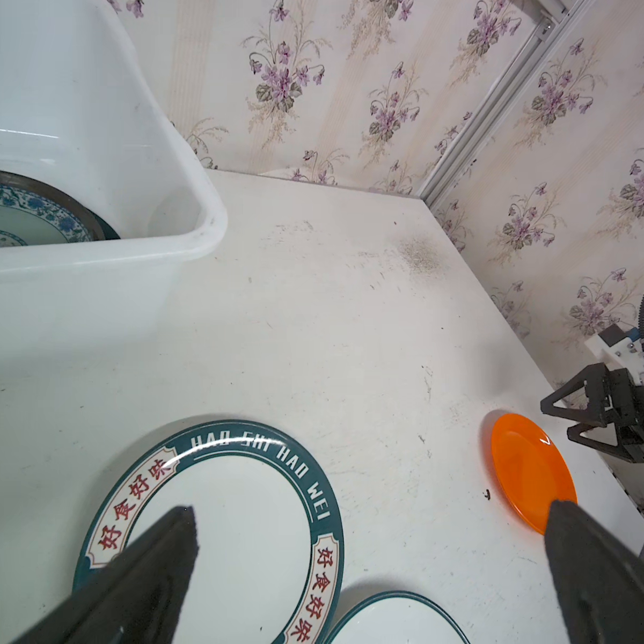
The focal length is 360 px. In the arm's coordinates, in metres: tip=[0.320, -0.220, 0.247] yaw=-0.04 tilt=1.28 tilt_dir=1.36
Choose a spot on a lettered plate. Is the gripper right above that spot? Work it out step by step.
Lettered plate: at (224, 529)
Going straight down, the gripper lands at: (206, 622)
Offset right in the image ≈ -0.003 m
Offset up in the image ≈ 0.052 m
Image right, in the arm's axes = (cos(yaw), sin(yaw)) = (cos(-0.04), sin(-0.04)) = (0.999, -0.040)
Image up, in the arm's axes = (-sin(yaw), cos(yaw)) = (0.040, 0.999)
Move = offset right × image right + offset up × image up = -0.003 × (0.999, -0.040) + 0.052 × (0.040, 0.999) = (-0.001, 0.052) m
New position = tip + move = (0.320, -0.220) + (-0.001, 0.052) = (0.319, -0.168) m
Length of the move = √((-0.001)² + 0.052²) = 0.052 m
Lined up (within 0.02 m)? 0.052 ≥ 0.02, so no
